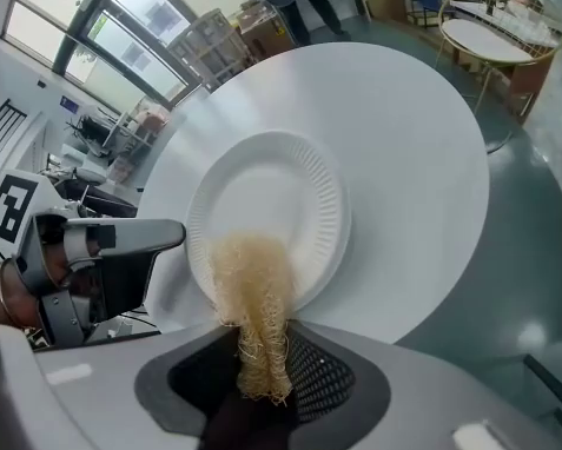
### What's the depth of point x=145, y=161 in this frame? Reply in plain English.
Depth: 268.6 cm.

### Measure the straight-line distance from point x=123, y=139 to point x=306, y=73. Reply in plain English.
Just about 429.4 cm.

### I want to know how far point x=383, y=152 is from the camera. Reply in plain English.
It's roughly 13.7 cm from the lens.

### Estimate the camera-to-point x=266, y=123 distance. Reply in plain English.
It's roughly 21.7 cm from the lens.

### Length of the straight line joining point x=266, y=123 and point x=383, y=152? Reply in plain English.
Around 14.9 cm.

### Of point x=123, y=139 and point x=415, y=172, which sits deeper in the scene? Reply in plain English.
Point x=123, y=139 is the farther one.

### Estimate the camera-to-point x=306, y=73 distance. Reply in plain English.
Approximately 21.9 cm.

